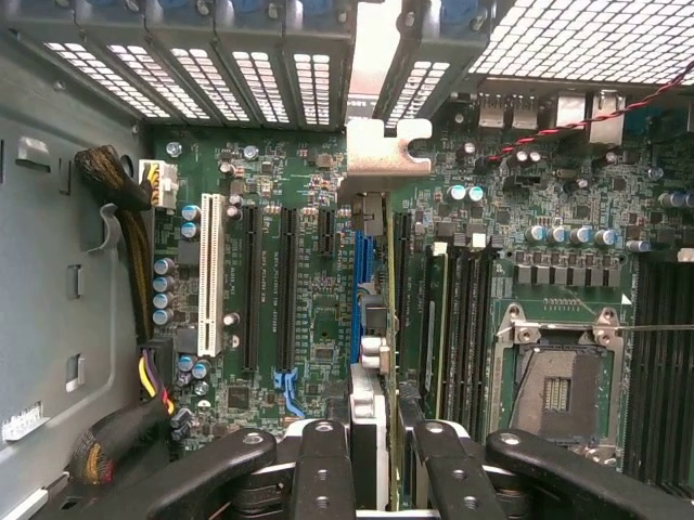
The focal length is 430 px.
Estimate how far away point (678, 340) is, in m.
0.246
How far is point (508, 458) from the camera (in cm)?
9.4
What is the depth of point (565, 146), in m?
0.229
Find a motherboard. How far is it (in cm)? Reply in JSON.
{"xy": [518, 248], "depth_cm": 24.1}
